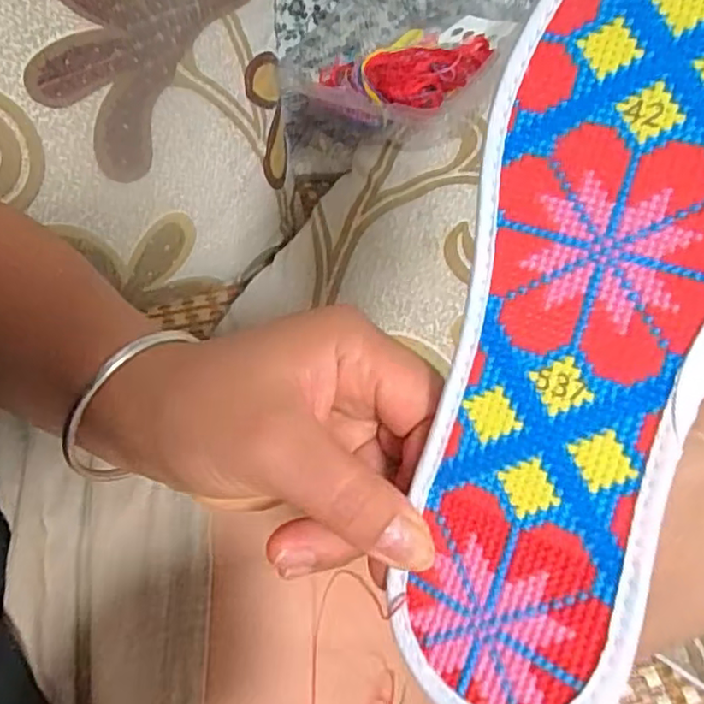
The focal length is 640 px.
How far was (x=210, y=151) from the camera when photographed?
0.434m

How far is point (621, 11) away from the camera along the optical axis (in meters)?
0.171

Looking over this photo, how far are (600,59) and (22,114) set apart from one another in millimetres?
335

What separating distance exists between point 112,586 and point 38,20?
328 mm

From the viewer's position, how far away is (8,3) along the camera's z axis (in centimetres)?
34.6

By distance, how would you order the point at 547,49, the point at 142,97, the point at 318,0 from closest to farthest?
1. the point at 547,49
2. the point at 142,97
3. the point at 318,0

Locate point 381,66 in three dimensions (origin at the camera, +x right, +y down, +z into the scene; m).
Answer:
(0.023, -0.221, 0.466)

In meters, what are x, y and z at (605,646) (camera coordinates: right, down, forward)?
(0.062, 0.071, 0.189)

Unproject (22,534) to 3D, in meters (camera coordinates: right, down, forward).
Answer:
(-0.166, 0.088, 0.328)

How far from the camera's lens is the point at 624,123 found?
17.8 centimetres

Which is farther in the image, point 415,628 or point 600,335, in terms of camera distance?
point 415,628

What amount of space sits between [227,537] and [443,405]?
18.1 centimetres

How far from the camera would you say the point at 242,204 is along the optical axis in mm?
478

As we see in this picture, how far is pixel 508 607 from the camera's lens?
0.653 ft

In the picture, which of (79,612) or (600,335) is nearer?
(600,335)

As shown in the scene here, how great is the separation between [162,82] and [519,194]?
0.298 meters

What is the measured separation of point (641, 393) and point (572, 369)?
0.017 metres

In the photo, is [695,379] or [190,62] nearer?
[695,379]

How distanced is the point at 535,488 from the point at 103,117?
0.334 meters

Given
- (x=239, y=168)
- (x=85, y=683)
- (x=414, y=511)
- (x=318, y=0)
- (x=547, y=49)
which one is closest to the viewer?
(x=547, y=49)

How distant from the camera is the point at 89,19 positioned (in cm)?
36.1

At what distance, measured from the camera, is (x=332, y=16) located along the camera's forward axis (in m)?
0.564

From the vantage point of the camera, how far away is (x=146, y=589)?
0.336 metres
